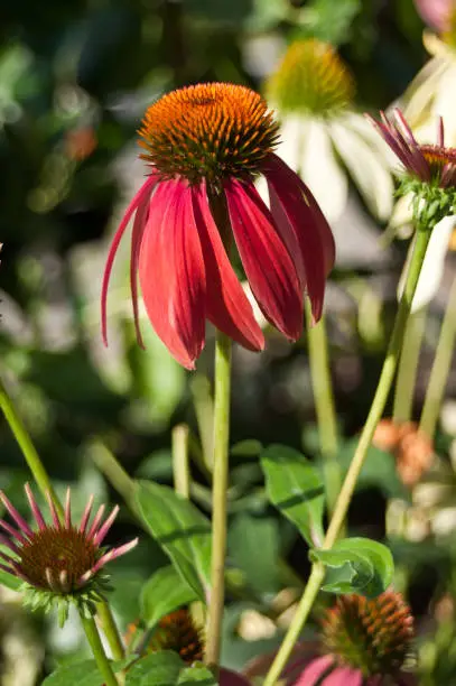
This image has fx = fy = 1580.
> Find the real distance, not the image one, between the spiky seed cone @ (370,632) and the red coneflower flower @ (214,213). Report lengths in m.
Estimated: 0.168 m.
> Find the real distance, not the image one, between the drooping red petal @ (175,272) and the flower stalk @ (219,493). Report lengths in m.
Estimated: 0.069 m.
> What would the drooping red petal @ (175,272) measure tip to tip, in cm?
I'd say 5.0 cm.
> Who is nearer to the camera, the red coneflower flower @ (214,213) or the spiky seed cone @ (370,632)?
the red coneflower flower
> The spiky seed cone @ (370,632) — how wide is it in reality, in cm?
Looks like 3.0 cm.
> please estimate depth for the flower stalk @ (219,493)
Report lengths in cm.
Its depth is about 44.9 cm.
